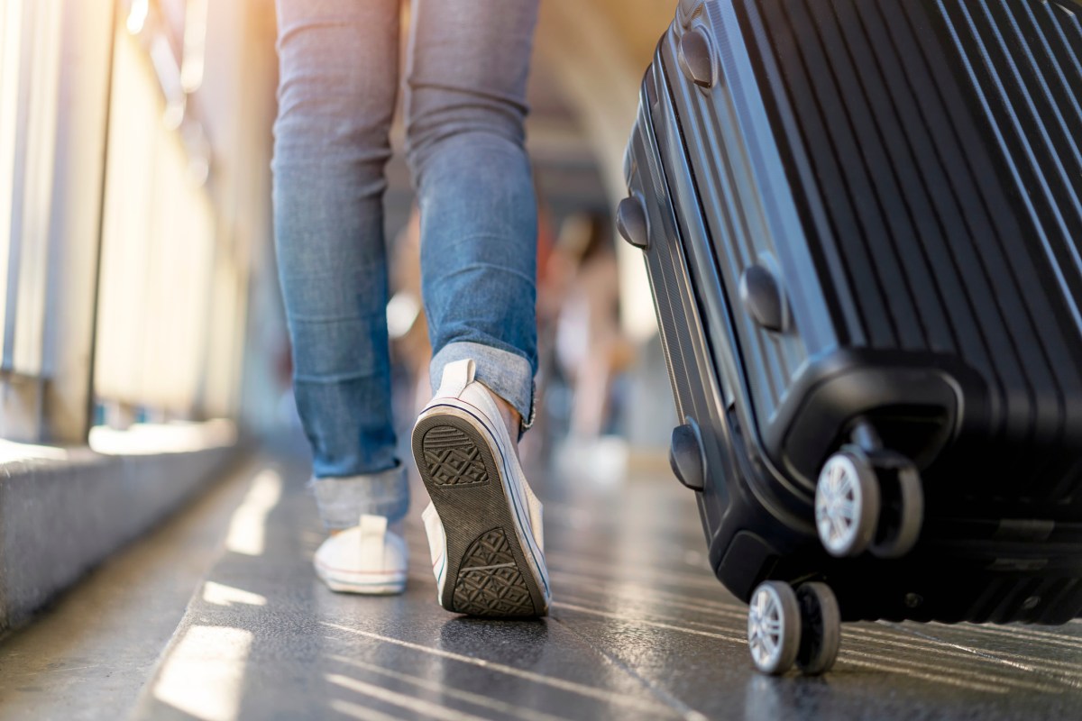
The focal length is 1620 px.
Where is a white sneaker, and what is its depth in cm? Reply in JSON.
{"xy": [477, 505], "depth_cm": 135.0}
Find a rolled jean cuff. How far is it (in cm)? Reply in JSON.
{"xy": [491, 374], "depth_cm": 140.0}
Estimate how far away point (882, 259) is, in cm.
118.2
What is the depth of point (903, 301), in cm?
116.8
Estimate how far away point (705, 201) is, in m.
1.29
